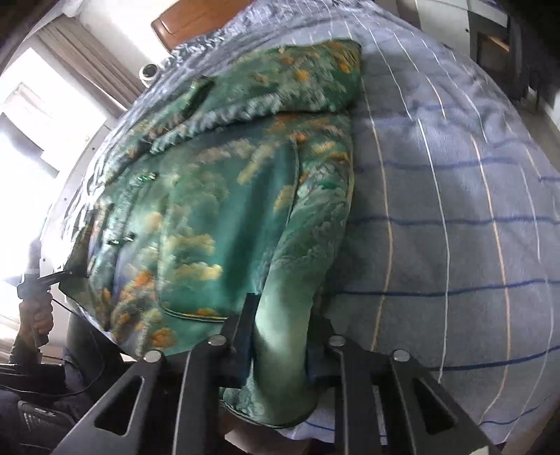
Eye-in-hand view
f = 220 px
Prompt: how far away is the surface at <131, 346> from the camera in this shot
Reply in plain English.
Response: Somewhere near 6.6 inches.

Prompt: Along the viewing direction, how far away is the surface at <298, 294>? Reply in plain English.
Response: 3.6 inches from the camera.

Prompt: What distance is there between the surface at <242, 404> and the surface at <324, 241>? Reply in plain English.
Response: Roughly 3.6 inches.

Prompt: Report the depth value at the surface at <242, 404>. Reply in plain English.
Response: It's roughly 3.1 inches from the lens.

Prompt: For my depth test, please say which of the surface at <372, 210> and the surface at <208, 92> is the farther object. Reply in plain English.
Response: The surface at <208, 92> lies farther out.

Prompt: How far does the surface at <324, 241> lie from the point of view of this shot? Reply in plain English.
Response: Its depth is about 4.3 inches.

